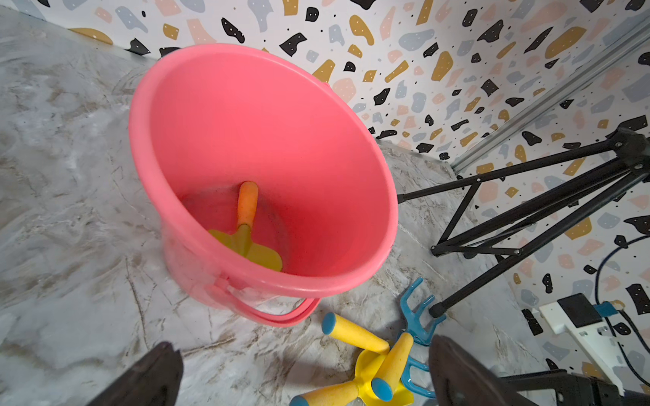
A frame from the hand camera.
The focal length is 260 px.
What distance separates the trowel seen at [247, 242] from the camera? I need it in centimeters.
24.9

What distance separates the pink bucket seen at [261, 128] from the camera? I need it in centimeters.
28.4

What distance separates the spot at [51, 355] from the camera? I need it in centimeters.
19.0

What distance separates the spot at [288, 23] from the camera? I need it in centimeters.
41.3

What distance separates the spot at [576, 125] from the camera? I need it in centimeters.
65.2

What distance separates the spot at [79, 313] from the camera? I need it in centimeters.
21.0

